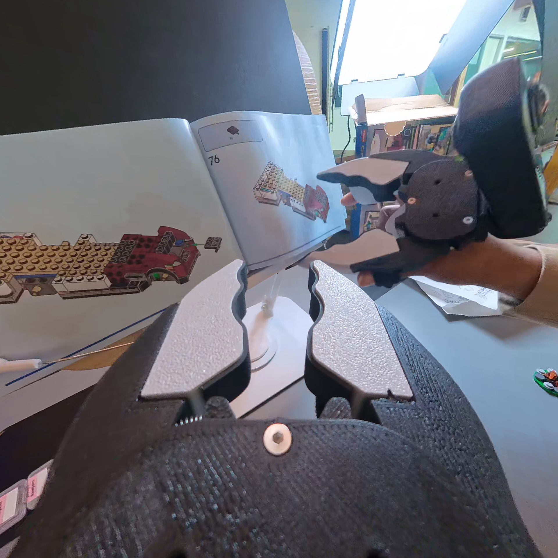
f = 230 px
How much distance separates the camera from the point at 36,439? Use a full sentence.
Measured from the camera, the point at 36,439 is 26.9 centimeters away.
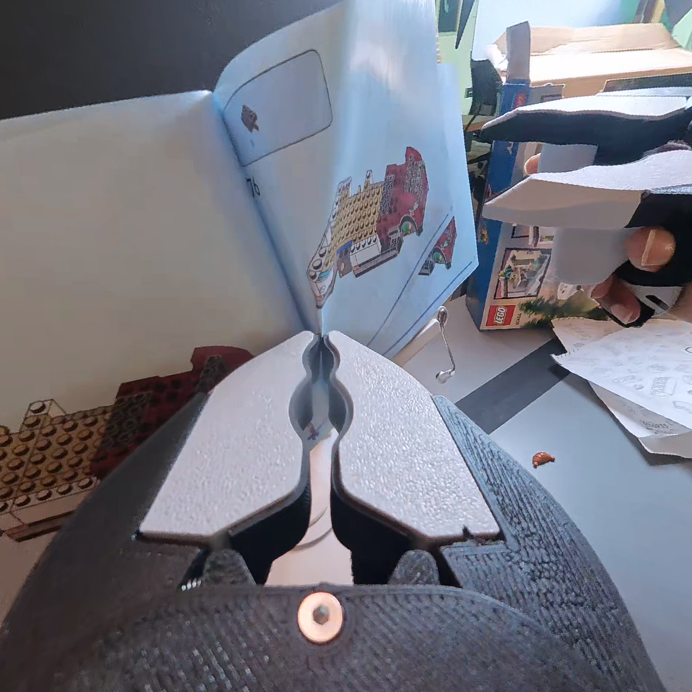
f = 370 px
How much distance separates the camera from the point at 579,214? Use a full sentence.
Measured from the camera, the point at 579,214 is 16.4 centimeters away.
